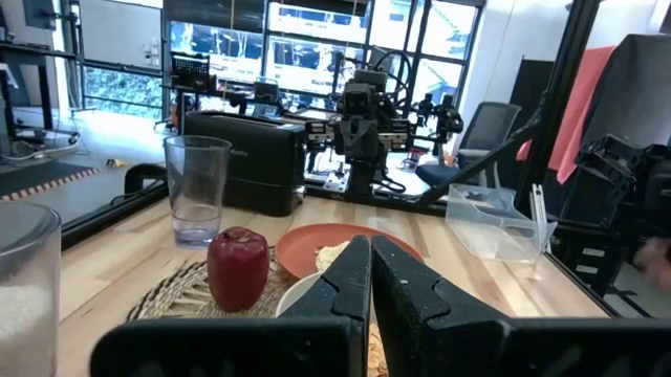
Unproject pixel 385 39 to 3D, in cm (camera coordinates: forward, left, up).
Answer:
(439.6, -60.6, 198.7)

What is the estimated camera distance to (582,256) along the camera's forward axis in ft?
2.46

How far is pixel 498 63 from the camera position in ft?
13.90

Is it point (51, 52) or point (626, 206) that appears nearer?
point (626, 206)

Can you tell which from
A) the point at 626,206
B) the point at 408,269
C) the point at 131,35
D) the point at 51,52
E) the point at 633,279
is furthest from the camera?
the point at 131,35

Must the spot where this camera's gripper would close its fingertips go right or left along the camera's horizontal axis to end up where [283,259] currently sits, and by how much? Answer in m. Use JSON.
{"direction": "left", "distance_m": 0.079}

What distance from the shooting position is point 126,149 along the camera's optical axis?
3.73m

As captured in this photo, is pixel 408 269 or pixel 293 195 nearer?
pixel 408 269

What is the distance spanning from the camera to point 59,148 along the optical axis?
3363 millimetres

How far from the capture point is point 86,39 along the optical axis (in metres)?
4.37

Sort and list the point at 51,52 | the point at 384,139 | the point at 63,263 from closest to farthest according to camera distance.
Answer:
the point at 63,263 < the point at 384,139 < the point at 51,52

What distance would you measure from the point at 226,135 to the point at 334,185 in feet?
0.92

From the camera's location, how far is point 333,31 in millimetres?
4356

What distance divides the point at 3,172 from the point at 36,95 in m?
1.57

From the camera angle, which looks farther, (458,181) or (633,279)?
(633,279)

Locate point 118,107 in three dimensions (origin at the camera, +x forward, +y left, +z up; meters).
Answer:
(4.633, 3.027, 1.167)

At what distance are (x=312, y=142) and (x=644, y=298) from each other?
3.17 meters

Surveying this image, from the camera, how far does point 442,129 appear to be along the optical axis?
6.812 ft

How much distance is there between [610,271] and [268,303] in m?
0.79

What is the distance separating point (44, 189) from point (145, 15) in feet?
9.37

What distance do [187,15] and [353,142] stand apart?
4.76m

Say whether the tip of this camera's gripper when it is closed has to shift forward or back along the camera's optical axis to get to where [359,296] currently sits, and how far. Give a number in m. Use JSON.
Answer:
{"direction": "back", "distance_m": 0.043}

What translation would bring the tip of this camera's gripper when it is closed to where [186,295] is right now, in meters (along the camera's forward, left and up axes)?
(0.262, 0.178, -0.095)

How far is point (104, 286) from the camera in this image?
372 mm

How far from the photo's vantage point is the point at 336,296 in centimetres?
6.6

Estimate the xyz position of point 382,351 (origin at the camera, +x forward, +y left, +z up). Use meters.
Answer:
(0.271, -0.035, -0.128)

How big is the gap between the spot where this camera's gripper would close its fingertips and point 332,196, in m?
0.66
